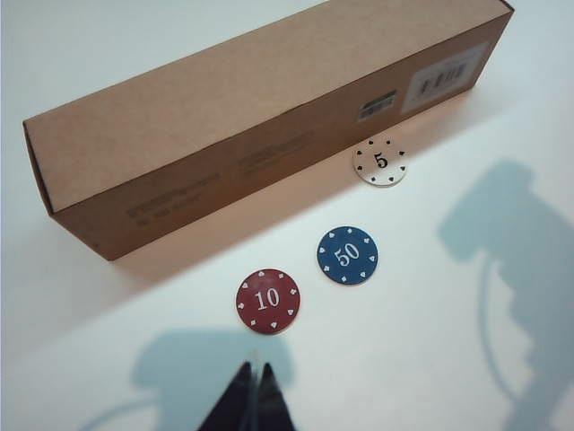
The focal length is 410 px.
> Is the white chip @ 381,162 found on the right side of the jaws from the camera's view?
yes
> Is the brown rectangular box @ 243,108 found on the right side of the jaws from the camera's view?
no
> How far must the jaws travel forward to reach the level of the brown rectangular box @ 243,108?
around 160 mm
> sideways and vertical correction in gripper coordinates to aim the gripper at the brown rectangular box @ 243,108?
left 21 mm and up 23 mm
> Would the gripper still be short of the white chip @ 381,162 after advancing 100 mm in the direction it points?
yes
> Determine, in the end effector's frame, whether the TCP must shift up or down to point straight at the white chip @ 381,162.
down
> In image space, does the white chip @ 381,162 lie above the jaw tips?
yes
